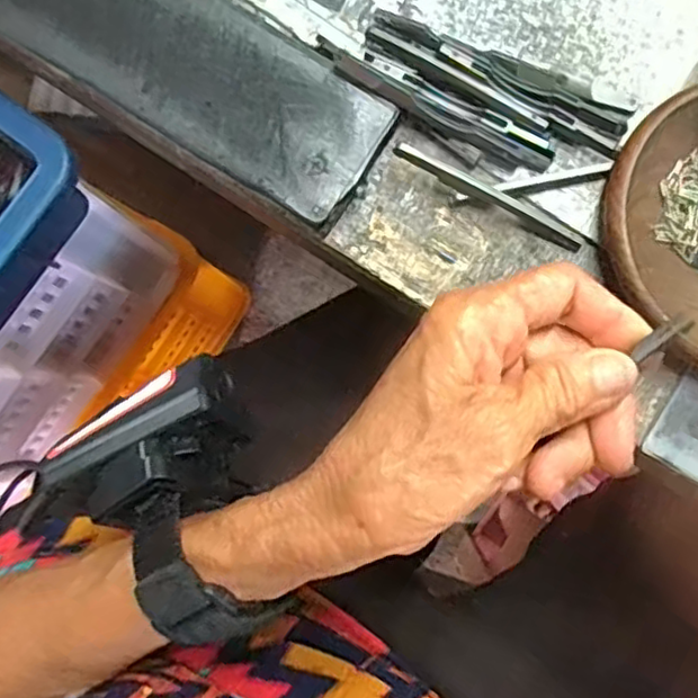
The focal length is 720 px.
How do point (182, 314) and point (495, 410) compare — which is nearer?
point (495, 410)

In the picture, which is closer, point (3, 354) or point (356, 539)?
point (356, 539)

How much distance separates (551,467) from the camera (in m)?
0.235

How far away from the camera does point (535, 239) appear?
27.5 centimetres

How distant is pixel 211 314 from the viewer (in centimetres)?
80.0

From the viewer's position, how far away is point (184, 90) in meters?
0.270

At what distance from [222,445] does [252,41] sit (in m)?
0.153

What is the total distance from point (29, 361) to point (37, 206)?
213 mm

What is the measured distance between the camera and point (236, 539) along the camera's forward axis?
0.740 feet

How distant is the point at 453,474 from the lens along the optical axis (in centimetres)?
20.7

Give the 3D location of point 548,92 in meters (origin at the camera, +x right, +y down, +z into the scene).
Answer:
(0.077, -0.098, 0.268)

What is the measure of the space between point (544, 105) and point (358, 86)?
71mm

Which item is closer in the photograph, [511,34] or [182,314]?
[511,34]

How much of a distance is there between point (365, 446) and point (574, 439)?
7.5 cm

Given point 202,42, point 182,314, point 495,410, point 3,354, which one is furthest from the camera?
point 182,314

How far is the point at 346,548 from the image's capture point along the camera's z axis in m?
0.217

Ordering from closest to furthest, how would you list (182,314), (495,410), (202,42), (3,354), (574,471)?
(495,410) → (574,471) → (202,42) → (3,354) → (182,314)

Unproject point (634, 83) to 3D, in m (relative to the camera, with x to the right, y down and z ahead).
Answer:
(0.114, -0.105, 0.277)

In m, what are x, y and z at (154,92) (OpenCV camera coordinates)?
(-0.074, -0.098, 0.271)

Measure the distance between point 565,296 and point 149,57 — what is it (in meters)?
0.180

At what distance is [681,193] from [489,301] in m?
0.099

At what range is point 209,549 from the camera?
0.229 m

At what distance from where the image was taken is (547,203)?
27.3 centimetres
